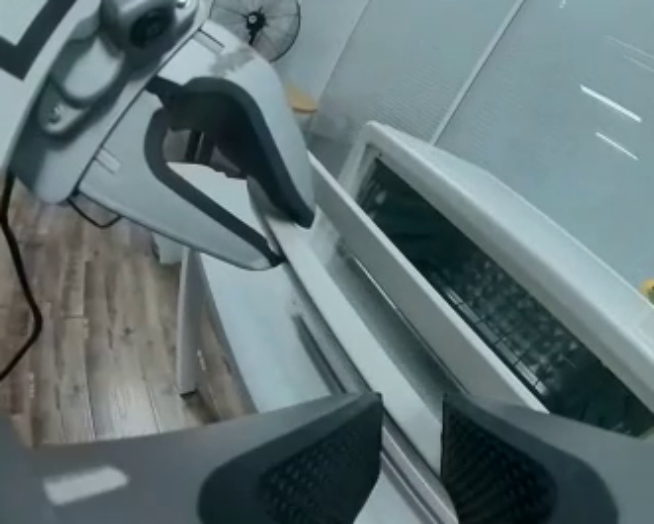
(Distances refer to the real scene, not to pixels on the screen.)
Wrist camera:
straight-line distance the point at (164, 54) to the point at (443, 12) ... 166.3 cm
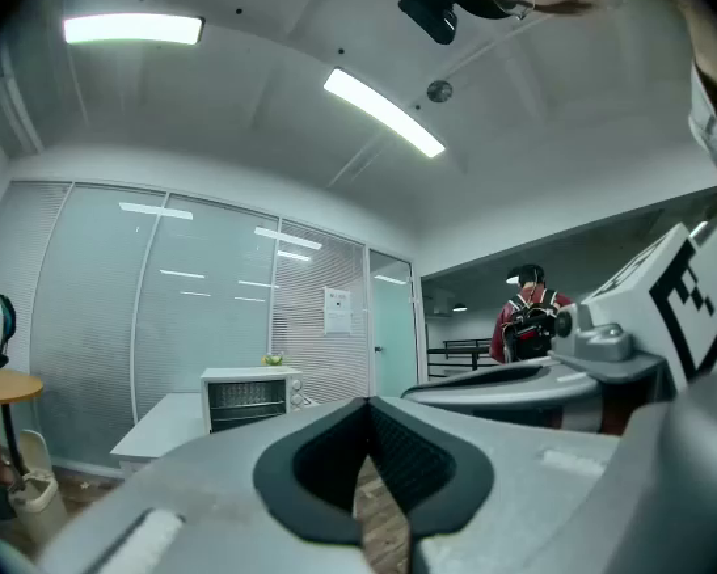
straight-line distance the point at (496, 244) to the point at (320, 212) ... 216.2 cm
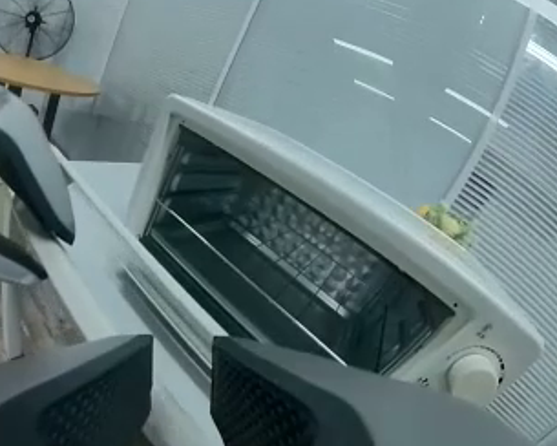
straight-line distance the point at (201, 41) to the point at (420, 258) ... 152.0 cm
